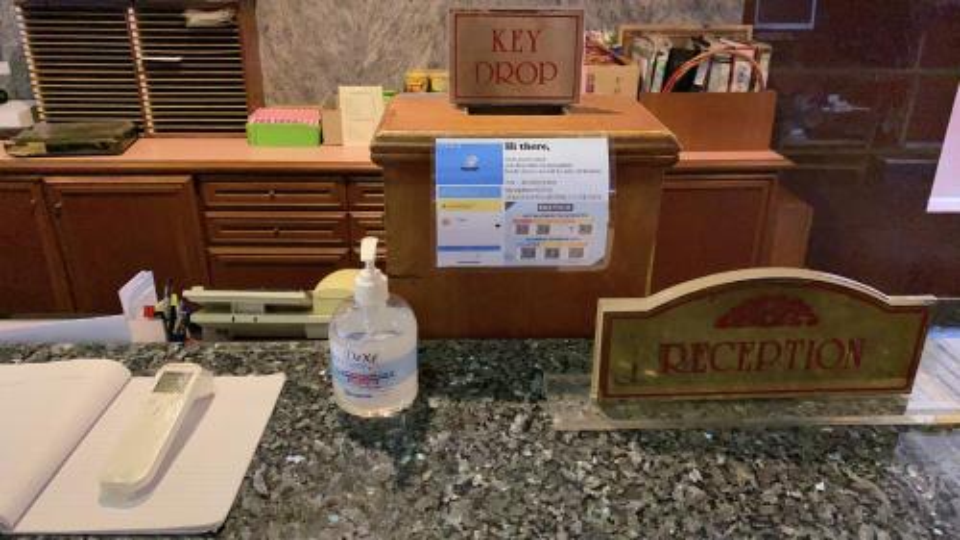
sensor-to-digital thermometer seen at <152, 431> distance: 42.0in
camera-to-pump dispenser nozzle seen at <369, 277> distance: 43.5in
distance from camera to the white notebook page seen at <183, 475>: 41.2in
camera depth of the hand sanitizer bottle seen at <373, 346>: 43.4in
